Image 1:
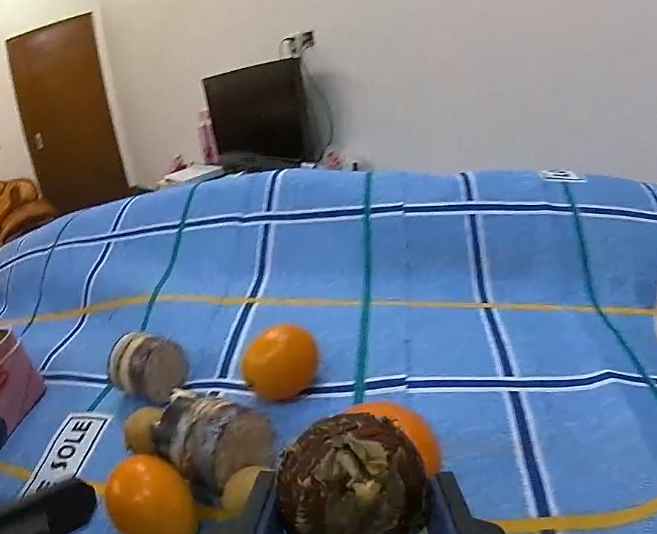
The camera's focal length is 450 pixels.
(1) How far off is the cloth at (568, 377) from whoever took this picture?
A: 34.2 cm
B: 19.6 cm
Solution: B
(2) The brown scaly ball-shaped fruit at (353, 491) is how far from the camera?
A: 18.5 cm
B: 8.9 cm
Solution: B
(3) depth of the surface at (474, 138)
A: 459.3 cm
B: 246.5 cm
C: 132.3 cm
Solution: C
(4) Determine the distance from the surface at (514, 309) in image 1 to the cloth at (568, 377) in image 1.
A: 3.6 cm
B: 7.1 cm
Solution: B
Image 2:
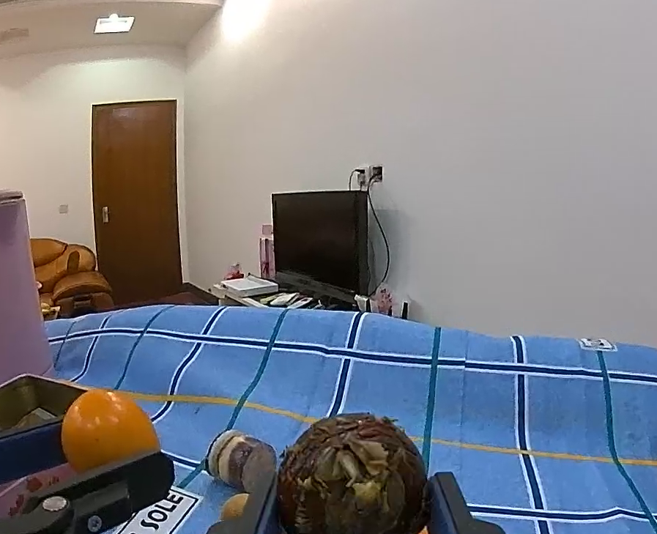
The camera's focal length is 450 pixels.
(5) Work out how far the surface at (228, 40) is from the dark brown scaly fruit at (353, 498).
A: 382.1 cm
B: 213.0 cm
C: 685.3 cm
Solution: A
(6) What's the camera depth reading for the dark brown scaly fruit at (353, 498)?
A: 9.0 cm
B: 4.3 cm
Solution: A
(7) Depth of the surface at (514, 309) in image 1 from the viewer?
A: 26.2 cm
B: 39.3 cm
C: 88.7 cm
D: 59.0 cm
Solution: A
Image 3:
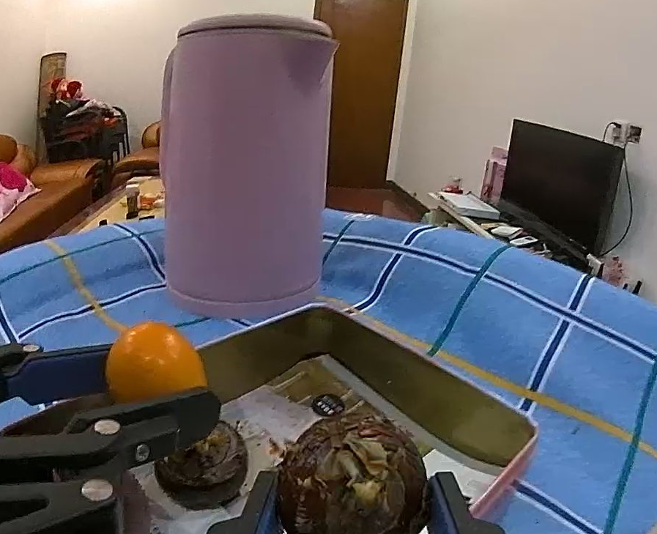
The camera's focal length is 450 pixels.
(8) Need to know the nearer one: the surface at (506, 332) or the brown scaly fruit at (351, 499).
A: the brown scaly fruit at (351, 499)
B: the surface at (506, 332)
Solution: A
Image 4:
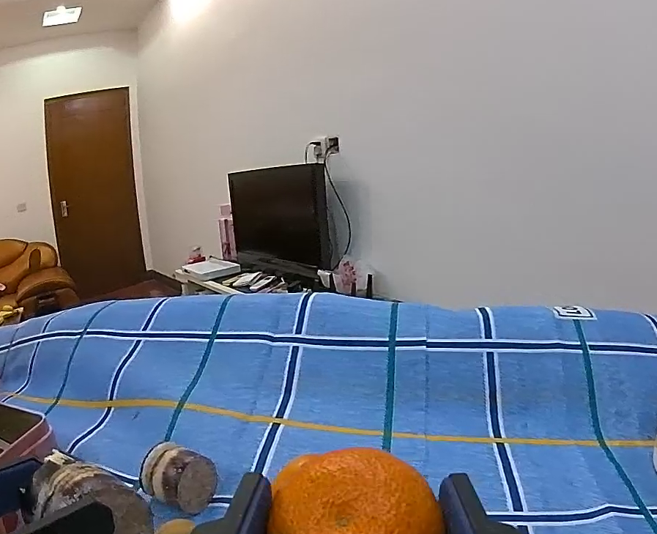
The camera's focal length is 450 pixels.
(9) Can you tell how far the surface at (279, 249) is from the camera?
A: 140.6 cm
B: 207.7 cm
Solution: B
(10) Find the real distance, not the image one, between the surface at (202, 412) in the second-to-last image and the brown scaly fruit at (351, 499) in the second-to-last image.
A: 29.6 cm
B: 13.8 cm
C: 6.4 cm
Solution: C
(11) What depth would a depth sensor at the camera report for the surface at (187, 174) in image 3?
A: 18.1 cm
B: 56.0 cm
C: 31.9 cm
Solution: C
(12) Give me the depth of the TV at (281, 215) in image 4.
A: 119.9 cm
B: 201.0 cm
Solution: B
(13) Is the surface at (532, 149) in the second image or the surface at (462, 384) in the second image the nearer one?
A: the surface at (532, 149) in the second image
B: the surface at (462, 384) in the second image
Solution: B
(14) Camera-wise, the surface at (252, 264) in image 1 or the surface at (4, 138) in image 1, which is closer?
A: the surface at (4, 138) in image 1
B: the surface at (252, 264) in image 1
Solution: B
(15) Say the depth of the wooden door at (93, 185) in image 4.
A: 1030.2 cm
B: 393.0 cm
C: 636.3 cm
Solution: B
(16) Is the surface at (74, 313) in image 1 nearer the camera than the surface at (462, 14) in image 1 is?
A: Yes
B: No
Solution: A
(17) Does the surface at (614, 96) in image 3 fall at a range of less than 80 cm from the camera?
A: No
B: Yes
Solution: A
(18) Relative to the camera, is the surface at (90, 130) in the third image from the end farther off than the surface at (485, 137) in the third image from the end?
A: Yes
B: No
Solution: A
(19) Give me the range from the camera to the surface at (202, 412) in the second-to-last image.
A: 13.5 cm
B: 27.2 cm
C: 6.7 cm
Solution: A
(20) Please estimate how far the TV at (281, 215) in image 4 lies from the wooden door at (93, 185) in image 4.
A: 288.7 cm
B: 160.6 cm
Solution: A
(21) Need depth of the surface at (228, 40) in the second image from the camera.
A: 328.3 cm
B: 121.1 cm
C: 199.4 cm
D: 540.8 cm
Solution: A
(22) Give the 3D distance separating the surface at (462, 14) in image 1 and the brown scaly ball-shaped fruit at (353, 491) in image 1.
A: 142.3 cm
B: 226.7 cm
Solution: A
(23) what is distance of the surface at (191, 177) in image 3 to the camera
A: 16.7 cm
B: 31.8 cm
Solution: B
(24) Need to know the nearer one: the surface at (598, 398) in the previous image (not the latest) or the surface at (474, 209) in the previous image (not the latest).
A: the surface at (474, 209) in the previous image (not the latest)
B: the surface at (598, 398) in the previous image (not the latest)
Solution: B
